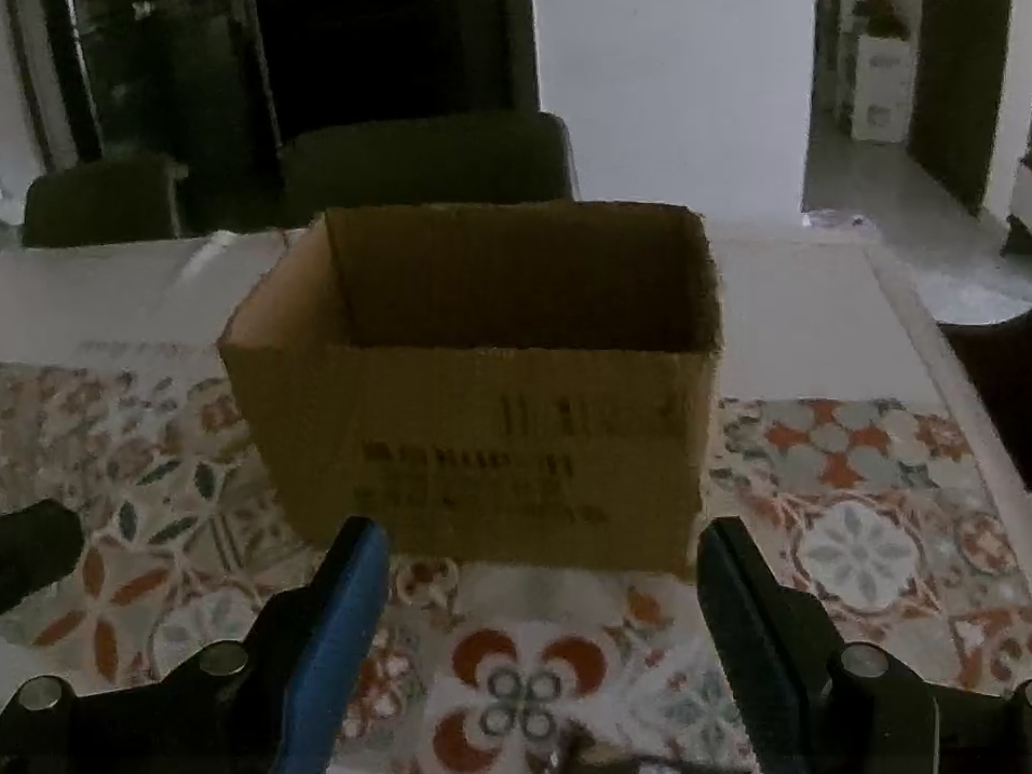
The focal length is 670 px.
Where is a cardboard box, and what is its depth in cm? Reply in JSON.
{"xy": [493, 383], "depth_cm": 27.3}
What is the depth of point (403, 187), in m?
0.757
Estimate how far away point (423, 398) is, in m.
0.284
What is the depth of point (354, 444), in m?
0.309
